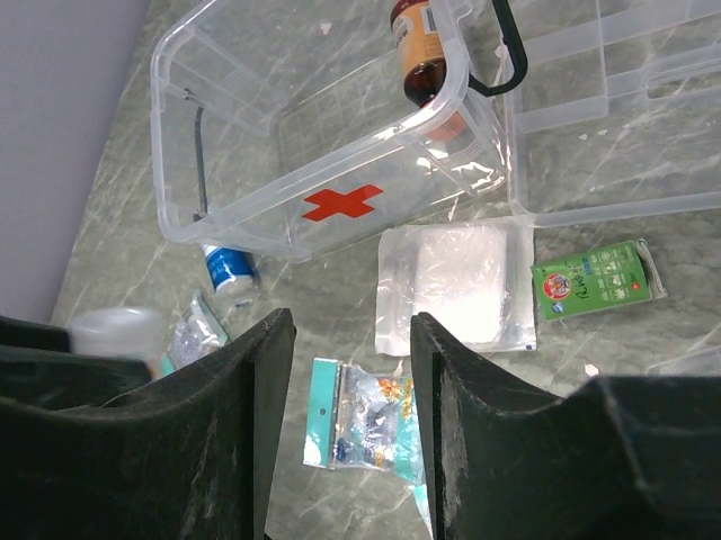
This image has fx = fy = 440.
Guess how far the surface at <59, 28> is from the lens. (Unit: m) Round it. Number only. 0.53
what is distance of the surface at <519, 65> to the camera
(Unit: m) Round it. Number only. 0.23
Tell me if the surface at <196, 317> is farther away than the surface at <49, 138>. no
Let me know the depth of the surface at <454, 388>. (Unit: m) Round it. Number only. 0.08
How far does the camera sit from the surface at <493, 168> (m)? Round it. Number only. 0.29
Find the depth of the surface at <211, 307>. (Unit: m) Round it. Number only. 0.43
